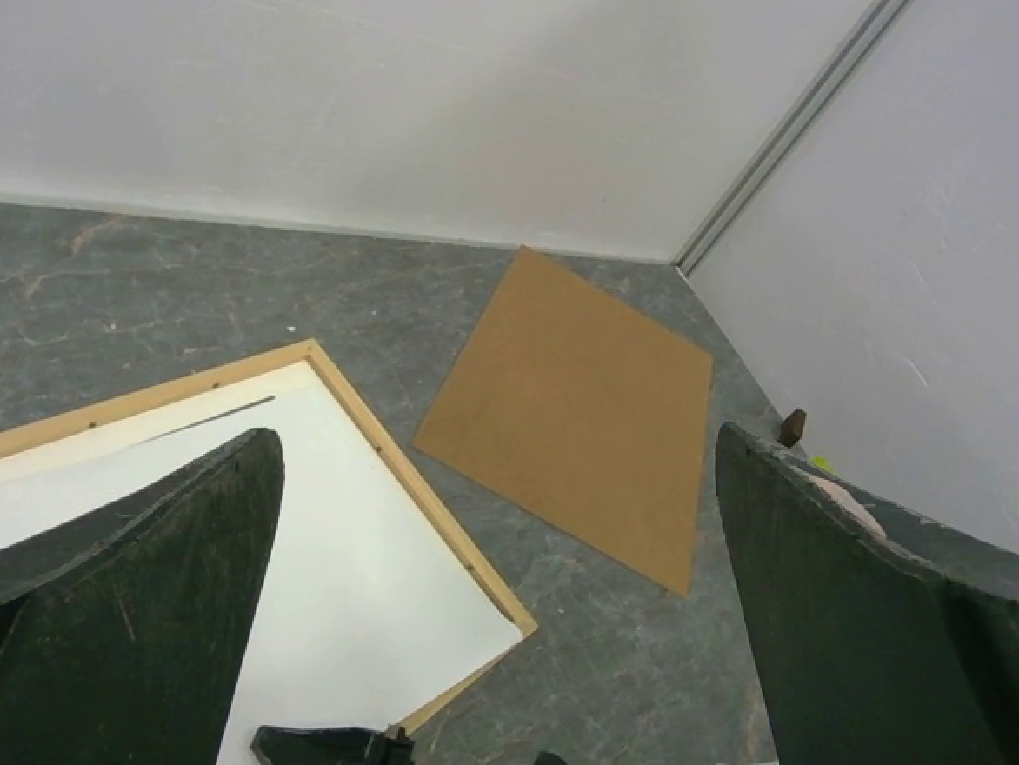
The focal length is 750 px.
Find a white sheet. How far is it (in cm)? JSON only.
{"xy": [378, 625], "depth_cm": 57.0}
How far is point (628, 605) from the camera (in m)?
0.69
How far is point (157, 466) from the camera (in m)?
0.58
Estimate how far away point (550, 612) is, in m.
0.65
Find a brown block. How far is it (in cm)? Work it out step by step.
Position in the image: (567, 416)
Opposite edges: (467, 344), (702, 477)
Size in the image = √((702 − 467)² + (477 − 344)²) = 270 px
Real size ≈ 30.5 cm
Distance from the camera = focal length × real size / size in the image = 750 × 30.5 / 270 = 84.7 cm
